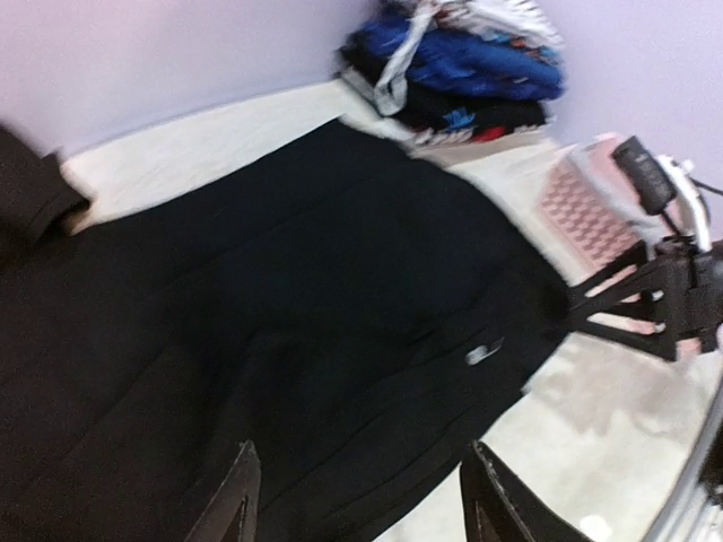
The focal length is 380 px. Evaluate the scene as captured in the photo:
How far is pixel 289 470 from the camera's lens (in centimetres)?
24.2

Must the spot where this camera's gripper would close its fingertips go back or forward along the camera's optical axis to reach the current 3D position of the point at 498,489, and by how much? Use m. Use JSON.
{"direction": "back", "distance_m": 0.025}

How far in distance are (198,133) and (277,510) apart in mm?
422

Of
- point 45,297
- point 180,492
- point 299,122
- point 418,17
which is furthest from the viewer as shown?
point 299,122

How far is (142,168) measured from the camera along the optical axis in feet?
1.276

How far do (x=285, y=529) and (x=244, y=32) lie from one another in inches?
21.06

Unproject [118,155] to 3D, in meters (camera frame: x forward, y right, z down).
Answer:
(0.396, -0.296, -0.135)

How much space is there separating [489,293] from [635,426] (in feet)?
0.717

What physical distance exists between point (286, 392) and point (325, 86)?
17.80 inches

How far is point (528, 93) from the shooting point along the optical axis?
47.1cm

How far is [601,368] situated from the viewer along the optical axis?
33.6 cm

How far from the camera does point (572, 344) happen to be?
0.347 m

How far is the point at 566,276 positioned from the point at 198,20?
0.534 meters

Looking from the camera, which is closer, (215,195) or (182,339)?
(182,339)

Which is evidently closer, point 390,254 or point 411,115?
point 390,254

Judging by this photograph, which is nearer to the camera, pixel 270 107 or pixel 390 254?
pixel 390 254

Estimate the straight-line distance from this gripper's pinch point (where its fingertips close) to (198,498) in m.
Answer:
0.044

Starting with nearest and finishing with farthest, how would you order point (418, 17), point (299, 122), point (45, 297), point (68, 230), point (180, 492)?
point (180, 492), point (45, 297), point (68, 230), point (418, 17), point (299, 122)

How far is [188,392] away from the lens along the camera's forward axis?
26.1cm

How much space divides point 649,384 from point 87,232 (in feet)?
2.022

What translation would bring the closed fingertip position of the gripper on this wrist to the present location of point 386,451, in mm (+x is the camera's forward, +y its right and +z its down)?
(169, 21, 85)

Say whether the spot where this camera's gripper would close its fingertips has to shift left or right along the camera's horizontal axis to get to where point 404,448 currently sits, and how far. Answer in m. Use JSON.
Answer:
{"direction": "right", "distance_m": 0.034}

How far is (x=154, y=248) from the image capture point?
1.069 ft

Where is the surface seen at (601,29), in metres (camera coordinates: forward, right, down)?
(0.458, 0.395, -0.383)

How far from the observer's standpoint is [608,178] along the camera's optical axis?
1.667ft

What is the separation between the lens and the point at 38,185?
0.262 meters

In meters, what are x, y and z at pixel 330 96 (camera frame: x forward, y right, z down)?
(0.523, -0.041, -0.246)
